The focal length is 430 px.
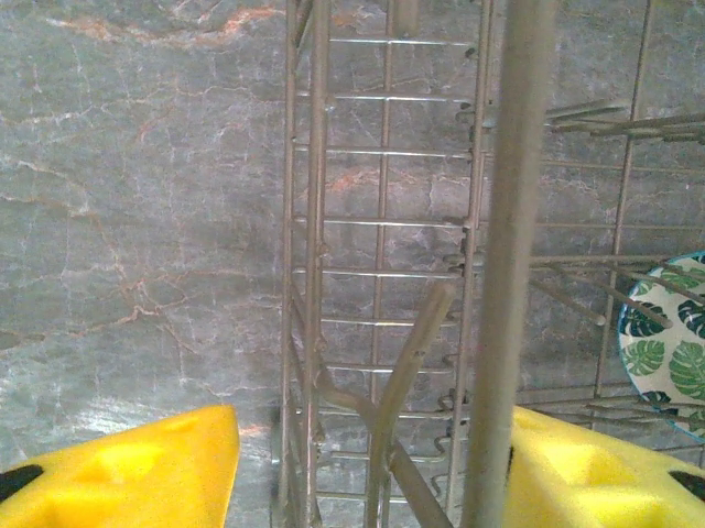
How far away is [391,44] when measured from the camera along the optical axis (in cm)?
27.4

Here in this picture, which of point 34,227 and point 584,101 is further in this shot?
point 584,101

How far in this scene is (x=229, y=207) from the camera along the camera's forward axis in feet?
0.881

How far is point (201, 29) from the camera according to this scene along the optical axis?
25.0 cm

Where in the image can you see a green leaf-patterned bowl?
(666,336)

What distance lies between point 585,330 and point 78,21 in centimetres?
39.8

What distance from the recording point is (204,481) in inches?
2.99

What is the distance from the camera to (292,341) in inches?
11.20

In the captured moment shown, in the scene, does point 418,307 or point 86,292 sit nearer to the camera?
point 86,292

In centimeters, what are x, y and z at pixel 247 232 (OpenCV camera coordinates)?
(-6.3, -2.0, 27.3)

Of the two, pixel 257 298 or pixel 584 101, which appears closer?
pixel 257 298

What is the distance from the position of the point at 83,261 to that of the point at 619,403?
41.4cm

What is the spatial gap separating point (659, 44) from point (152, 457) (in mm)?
408

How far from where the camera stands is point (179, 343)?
0.274m

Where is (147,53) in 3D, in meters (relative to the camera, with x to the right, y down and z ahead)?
(-0.115, -0.121, 0.246)

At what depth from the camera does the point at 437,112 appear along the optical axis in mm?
288

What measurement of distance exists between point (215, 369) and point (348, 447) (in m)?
0.111

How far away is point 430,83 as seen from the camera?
28.4 cm
